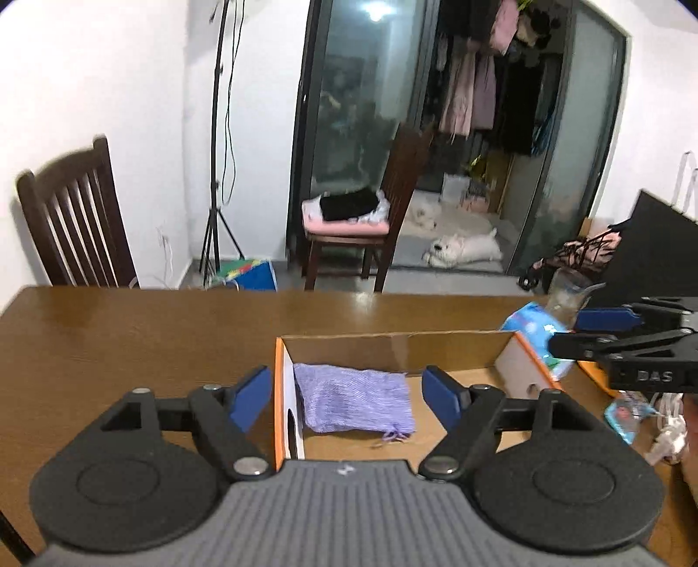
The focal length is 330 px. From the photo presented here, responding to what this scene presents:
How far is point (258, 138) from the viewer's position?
1.454 metres

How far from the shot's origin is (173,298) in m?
0.480

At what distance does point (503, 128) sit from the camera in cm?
258.4

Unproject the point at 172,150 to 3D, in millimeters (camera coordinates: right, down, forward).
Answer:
(-829, -658, 1272)

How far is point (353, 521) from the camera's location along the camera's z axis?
0.044 metres

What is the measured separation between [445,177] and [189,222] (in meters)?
2.675

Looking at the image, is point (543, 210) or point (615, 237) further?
point (543, 210)

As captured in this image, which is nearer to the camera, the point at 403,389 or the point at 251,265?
the point at 403,389

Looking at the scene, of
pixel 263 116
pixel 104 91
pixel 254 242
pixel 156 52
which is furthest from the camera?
pixel 254 242

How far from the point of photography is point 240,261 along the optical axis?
1551mm

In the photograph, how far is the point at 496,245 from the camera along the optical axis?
236.6 cm

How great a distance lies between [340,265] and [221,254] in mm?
697

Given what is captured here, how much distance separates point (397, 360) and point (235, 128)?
57.61 inches

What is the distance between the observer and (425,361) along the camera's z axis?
1.339ft

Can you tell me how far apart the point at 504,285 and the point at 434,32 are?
173.2cm

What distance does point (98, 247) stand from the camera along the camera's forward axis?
685mm

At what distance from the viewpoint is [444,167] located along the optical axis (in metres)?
3.215

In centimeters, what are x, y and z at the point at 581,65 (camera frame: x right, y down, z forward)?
(159.3, -153.1, 137.7)

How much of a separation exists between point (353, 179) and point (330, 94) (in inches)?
20.76

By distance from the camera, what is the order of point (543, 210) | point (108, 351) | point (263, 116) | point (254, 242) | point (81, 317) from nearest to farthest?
point (108, 351) → point (81, 317) → point (263, 116) → point (254, 242) → point (543, 210)

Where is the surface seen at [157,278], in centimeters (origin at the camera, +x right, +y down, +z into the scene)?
(-84.8, -4.9, 127.3)

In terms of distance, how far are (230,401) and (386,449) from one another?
267 millimetres

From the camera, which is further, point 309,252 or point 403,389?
point 309,252
